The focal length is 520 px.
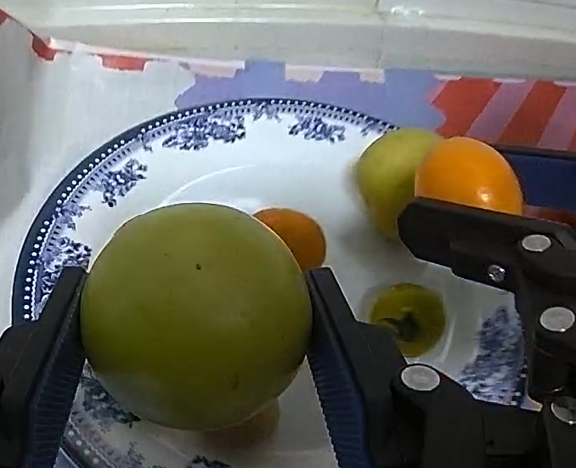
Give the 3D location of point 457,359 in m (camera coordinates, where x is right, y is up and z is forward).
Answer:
(0.069, -0.052, 0.200)

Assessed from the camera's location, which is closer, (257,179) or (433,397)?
(433,397)

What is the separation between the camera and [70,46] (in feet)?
0.854

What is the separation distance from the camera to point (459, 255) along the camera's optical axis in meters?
0.135

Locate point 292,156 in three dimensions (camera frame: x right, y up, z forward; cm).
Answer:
(0.3, 3.9, 26.3)

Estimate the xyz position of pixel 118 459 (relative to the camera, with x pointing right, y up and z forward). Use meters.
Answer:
(-0.052, -0.077, 0.156)

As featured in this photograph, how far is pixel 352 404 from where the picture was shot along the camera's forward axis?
0.278 feet

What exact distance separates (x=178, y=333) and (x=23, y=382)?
0.092 feet

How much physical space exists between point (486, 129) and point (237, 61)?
6.28 inches

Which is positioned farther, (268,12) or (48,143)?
(268,12)

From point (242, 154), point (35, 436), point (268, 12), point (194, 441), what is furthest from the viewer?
point (268, 12)

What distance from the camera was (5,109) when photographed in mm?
219

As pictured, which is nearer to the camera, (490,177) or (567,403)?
(567,403)

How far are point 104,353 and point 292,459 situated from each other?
10.1 cm

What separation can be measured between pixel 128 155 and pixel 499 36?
0.244 m

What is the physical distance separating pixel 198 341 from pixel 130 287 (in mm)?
16

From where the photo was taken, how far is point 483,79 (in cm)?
32.0

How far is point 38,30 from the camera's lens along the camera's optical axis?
0.263 meters

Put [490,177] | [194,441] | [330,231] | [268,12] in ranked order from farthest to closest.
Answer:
[268,12]
[330,231]
[194,441]
[490,177]

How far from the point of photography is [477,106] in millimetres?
311

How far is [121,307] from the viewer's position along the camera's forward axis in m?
0.092

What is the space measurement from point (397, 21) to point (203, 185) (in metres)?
0.158

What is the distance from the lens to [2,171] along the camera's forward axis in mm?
220
